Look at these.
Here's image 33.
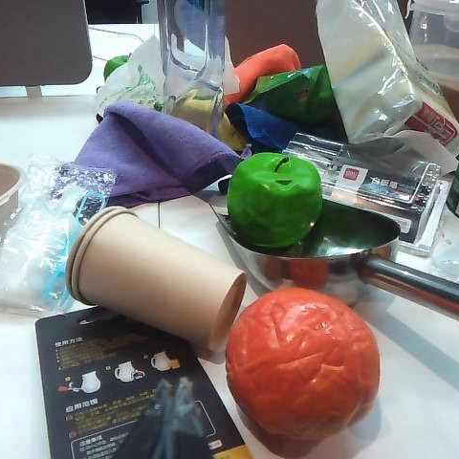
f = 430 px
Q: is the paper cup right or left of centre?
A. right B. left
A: B. left
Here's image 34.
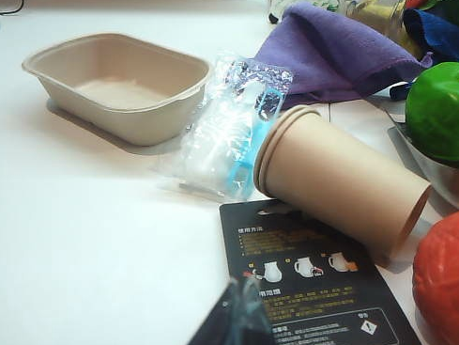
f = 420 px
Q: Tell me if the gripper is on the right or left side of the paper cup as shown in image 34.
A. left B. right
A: A. left
